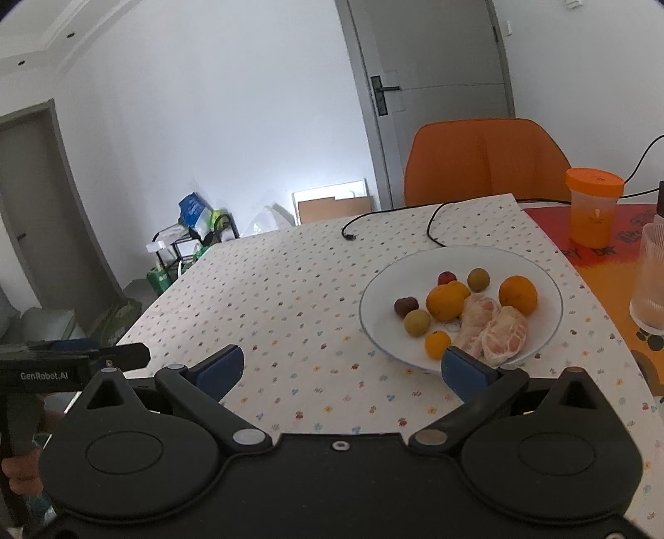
Prompt: What distance separates the white plate located at [382, 290] from the camera?
(A) 0.3 m
(B) 0.2 m
Response: A

Prompt: Camera distance of point [137, 308]?
(A) 4.6 m
(B) 22.3 m
(C) 10.1 m
(D) 2.1 m
Response: D

Prompt: What's the depth of the orange-lidded jar located at [594, 207] in this frame?
(A) 0.2 m
(B) 0.7 m
(C) 1.3 m
(D) 0.3 m
Response: D

Prompt: How far does the camera sit from point [139, 63]?
(A) 0.4 m
(B) 0.8 m
(C) 0.2 m
(D) 1.4 m
Response: D

